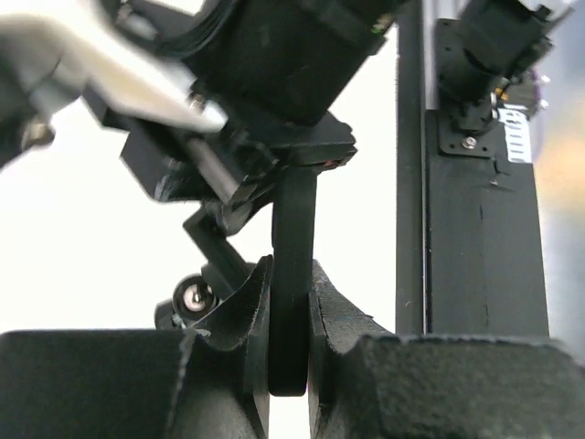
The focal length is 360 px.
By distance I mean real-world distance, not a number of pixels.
**Distance from the point at <446, 82> to the point at <206, 325>?**
43.6 cm

**Distance from the point at <551, 75> to the point at <149, 265>?**
54.4 cm

**Distance from the point at <363, 93> to the point at <394, 290>?**
24.0 cm

**Depth ordering question: the point at <446, 82> in front of the point at <222, 18> relative to the camera?**
nope

**Tell me which of the point at <551, 75> and the point at <394, 290> is more distant from the lens.**
the point at <551, 75>

**Can you tell how much farther the camera is from the point at <149, 265> than from the point at <206, 325>?**
30.4 cm

**What is the distance between the camera and the point at <363, 93>?**
44.1 cm

